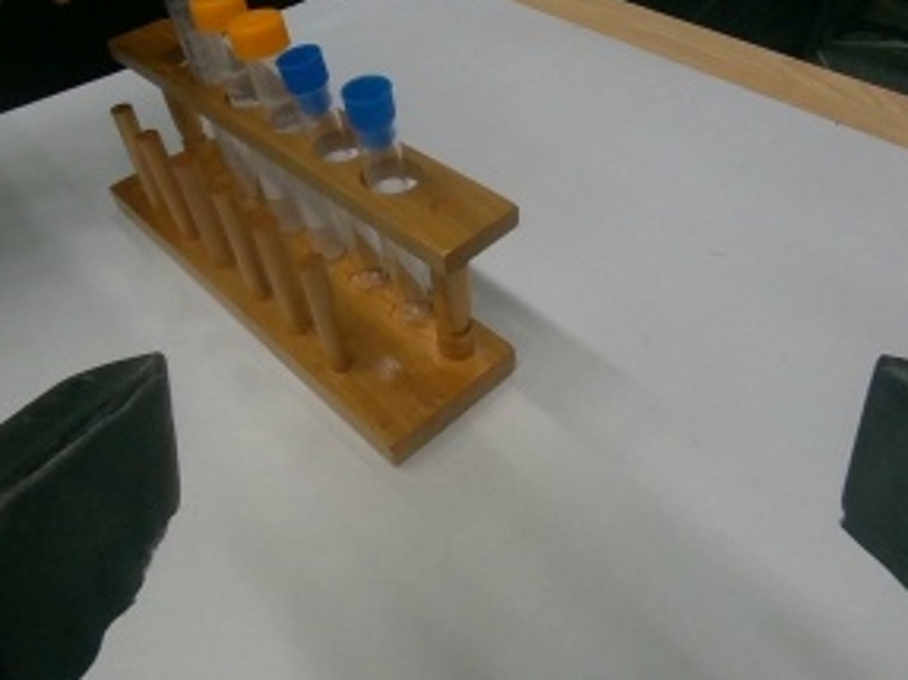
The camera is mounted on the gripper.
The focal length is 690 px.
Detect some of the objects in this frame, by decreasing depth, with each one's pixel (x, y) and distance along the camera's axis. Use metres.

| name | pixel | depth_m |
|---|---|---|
| wooden test tube rack | [397, 381] | 0.272 |
| test tube with orange cap | [257, 36] | 0.243 |
| test tube with blue cap | [305, 74] | 0.231 |
| test tube with blue cap | [368, 99] | 0.211 |

